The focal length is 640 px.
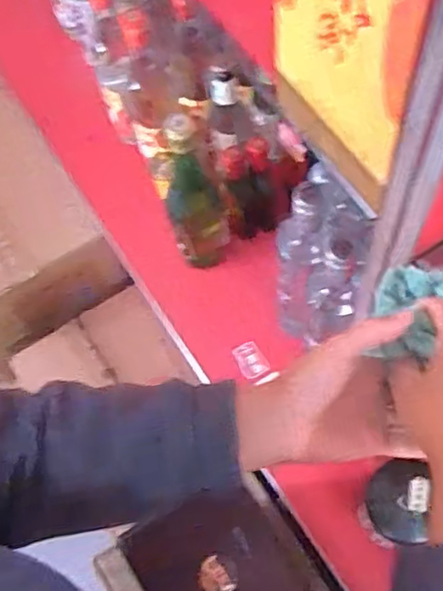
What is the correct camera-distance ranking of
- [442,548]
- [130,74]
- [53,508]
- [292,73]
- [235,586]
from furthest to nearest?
[130,74] > [235,586] > [292,73] > [53,508] > [442,548]

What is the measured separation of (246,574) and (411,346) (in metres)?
0.286

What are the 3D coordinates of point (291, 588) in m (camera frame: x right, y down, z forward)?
(0.063, 0.262, 0.549)

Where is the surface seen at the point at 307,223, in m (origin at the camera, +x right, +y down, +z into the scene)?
(0.091, -0.072, 0.670)

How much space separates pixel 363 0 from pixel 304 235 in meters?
0.315

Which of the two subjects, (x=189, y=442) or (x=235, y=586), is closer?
(x=189, y=442)

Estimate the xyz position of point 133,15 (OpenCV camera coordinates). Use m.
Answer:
(-0.101, -0.330, 0.822)

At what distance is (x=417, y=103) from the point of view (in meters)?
0.392

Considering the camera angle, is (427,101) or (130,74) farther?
(130,74)

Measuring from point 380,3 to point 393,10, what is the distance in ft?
0.043

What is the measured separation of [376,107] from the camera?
435 millimetres

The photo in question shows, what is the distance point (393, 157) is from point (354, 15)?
0.093m

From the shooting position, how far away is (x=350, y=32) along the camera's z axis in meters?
0.417

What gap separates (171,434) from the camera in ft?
1.260

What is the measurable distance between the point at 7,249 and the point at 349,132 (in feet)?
2.263

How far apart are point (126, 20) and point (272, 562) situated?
2.095ft

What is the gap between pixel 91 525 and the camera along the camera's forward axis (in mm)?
412

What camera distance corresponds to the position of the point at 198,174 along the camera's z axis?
807 mm

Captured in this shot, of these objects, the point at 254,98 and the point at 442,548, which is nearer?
the point at 442,548

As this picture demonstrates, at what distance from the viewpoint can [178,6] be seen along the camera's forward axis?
81.7 centimetres

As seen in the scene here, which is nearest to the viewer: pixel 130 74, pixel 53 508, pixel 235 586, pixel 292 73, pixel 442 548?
pixel 442 548

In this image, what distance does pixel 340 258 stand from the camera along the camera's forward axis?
0.610 m

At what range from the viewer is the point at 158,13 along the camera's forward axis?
928 mm
